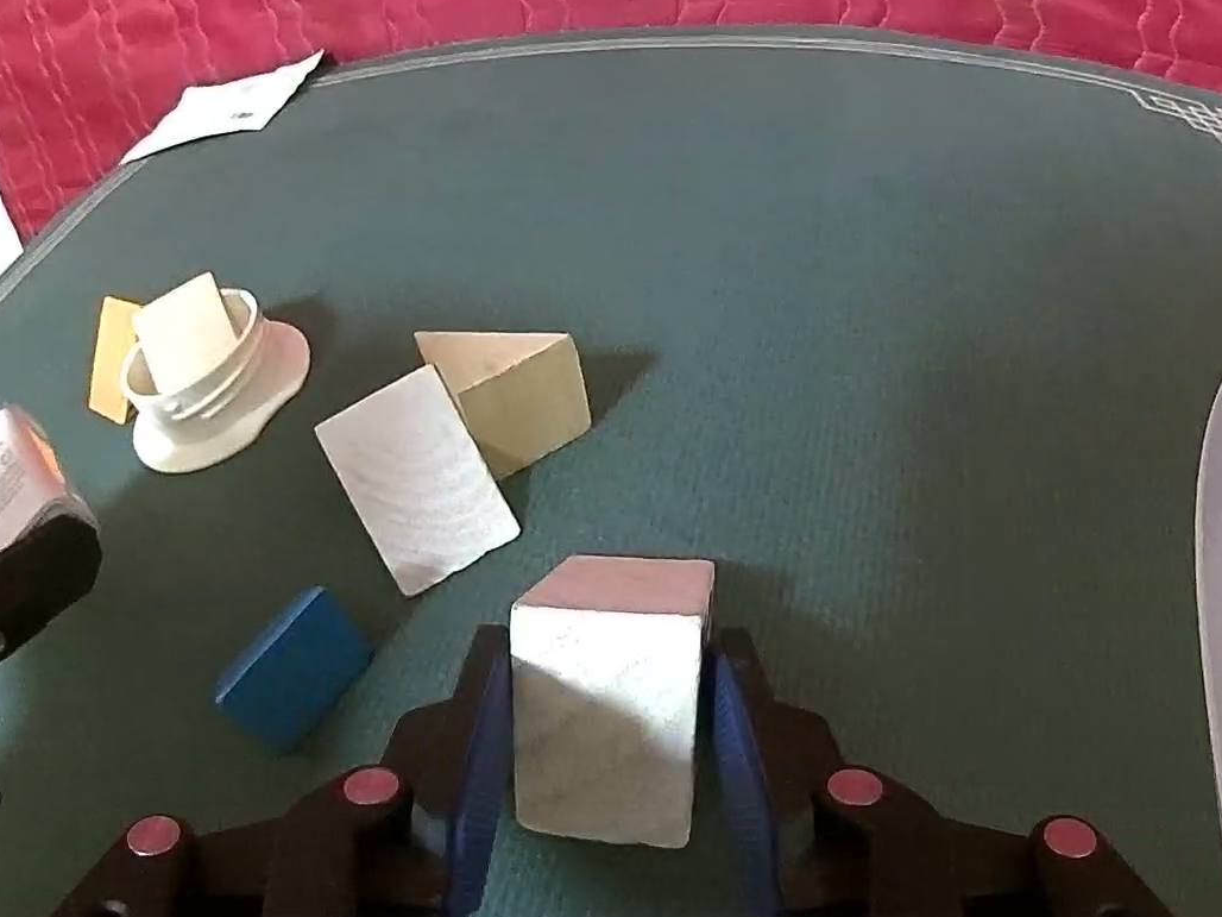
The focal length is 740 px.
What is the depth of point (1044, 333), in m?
0.179
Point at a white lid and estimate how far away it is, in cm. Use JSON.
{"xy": [212, 412], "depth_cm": 18.4}
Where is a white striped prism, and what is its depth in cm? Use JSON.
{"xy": [421, 483], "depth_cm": 15.1}
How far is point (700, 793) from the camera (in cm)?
11.6
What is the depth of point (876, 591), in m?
0.137
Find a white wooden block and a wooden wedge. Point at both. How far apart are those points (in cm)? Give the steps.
White wooden block: at (605, 721), depth ≈ 10.9 cm
Wooden wedge: at (521, 393), depth ≈ 15.6 cm
Difference across the image ≈ 5.7 cm
Depth difference = 15.6 − 10.9 = 4.7 cm
Total distance = √(difference across the image² + depth difference²) = √(5.7² + 4.7²) = 7.4 cm
